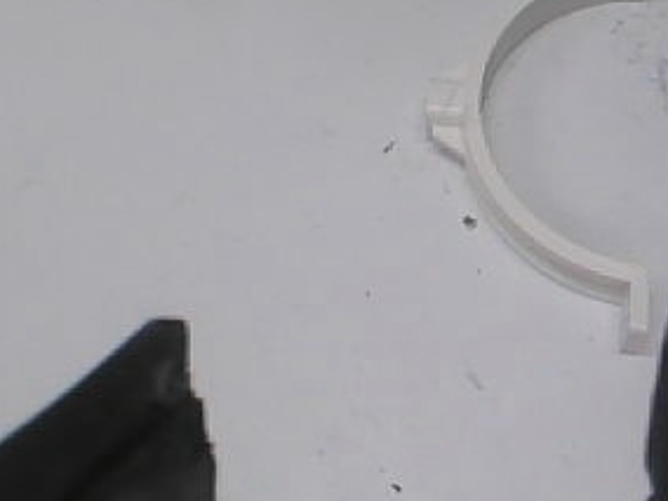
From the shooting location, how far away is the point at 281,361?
35.6cm

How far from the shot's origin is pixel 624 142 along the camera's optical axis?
0.375 metres

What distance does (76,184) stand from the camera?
0.386 meters

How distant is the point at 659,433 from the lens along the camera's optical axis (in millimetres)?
116

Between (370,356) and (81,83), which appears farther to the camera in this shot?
(81,83)

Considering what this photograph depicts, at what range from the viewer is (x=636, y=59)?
1.268 feet

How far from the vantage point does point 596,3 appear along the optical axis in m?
0.396

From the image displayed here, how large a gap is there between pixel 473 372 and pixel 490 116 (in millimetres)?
90

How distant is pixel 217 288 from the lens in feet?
1.204

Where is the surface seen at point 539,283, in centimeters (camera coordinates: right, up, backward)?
(6.4, -1.0, -35.8)

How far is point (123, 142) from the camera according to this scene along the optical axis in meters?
0.391

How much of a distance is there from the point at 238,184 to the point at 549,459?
0.433 feet

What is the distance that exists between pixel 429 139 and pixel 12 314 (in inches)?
5.56

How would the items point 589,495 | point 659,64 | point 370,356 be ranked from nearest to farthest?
point 589,495 → point 370,356 → point 659,64

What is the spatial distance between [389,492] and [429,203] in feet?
0.301

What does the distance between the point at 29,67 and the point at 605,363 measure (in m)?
0.218

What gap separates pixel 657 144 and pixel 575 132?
1.08 inches

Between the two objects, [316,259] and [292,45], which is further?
[292,45]

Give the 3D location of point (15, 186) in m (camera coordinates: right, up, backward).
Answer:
(-0.103, 0.021, -0.387)

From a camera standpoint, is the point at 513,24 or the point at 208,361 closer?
the point at 208,361

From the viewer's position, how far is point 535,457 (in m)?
0.337

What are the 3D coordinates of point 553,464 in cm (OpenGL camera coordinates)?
(6.3, -6.1, -33.5)

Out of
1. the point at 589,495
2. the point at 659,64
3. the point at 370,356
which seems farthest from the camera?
the point at 659,64
